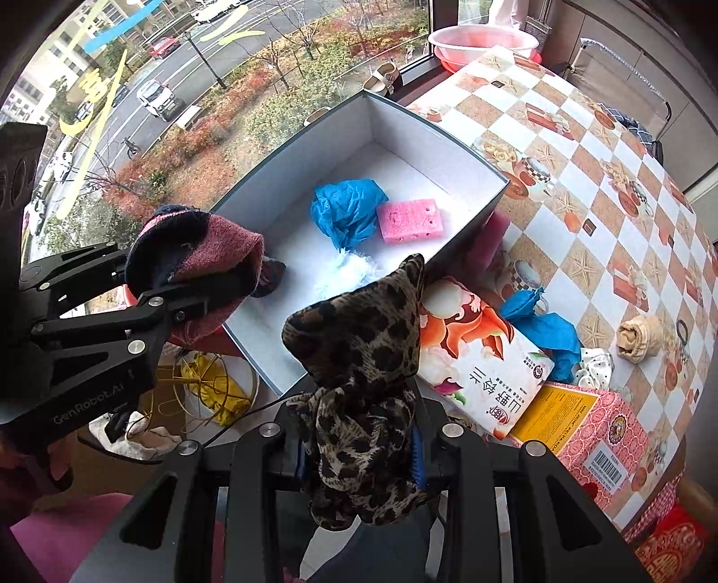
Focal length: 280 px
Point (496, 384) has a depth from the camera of 8.6 in.
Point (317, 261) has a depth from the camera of 12.8 in.
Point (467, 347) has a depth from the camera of 8.9 in.
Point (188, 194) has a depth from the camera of 79.6 in.
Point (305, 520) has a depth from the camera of 12.2 in.
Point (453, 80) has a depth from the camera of 13.9 in.
